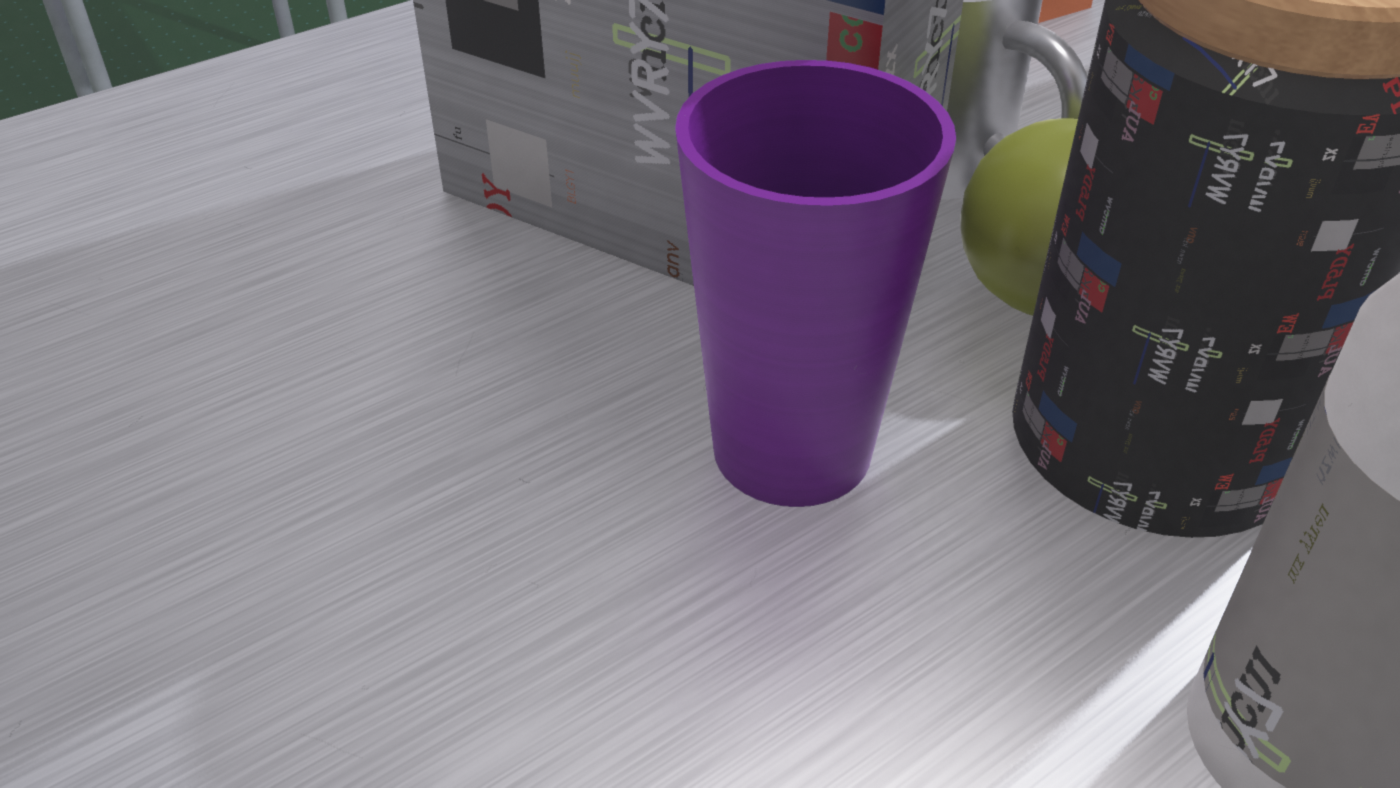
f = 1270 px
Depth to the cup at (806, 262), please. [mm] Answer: 286 mm
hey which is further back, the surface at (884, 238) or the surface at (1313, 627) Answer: the surface at (884, 238)
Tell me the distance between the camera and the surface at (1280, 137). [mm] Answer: 257 mm
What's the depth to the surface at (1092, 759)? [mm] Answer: 294 mm
